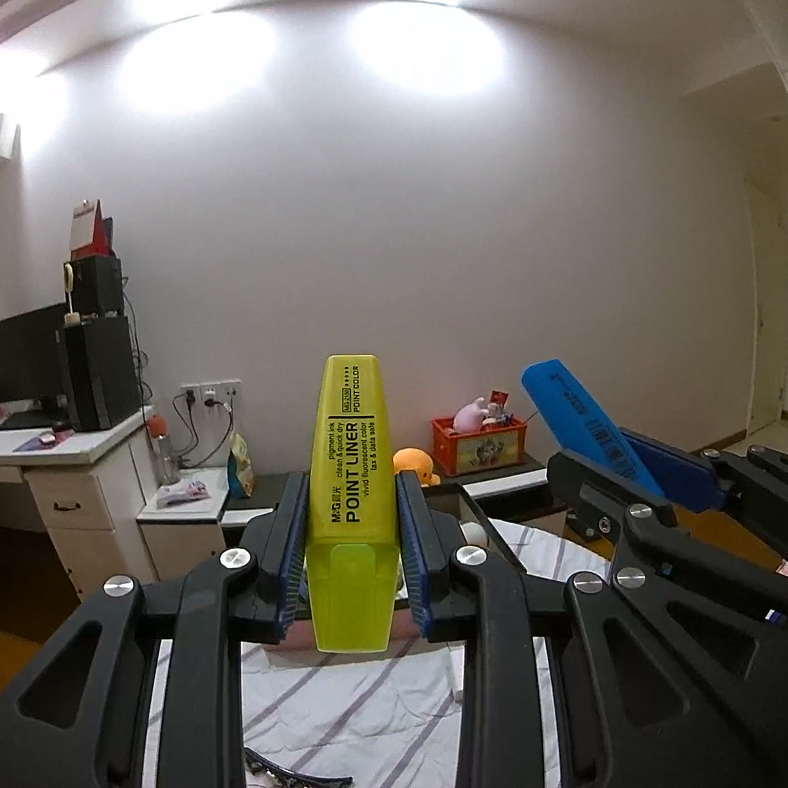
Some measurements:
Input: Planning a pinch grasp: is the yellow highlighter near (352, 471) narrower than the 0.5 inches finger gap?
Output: no
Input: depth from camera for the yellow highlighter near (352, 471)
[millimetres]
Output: ~112 millimetres
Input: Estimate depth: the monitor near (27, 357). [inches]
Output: ~46.4 inches
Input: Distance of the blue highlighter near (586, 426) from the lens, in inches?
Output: ~4.8 inches
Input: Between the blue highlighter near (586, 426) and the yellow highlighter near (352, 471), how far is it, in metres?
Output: ~0.086 metres
